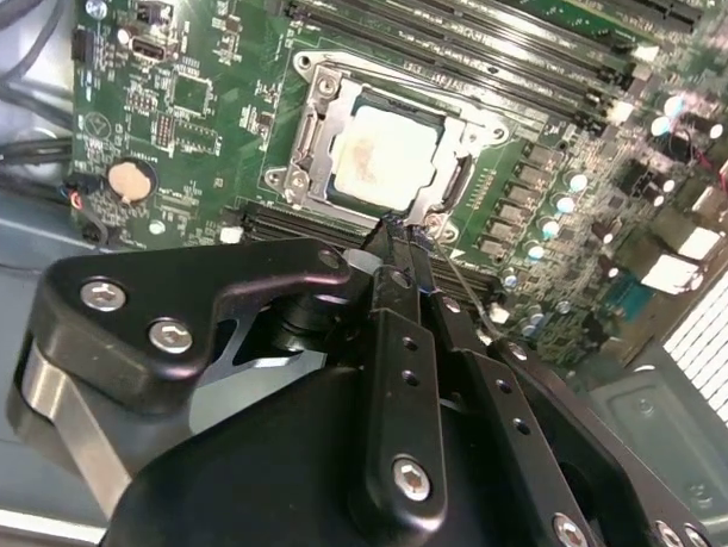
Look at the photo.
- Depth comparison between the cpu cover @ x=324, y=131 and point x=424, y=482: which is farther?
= cpu cover @ x=324, y=131
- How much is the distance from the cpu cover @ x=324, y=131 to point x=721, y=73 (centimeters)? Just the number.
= 18
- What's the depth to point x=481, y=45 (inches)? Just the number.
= 8
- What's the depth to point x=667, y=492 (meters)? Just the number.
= 0.09
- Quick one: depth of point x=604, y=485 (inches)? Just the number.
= 3
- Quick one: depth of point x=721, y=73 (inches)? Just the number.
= 8
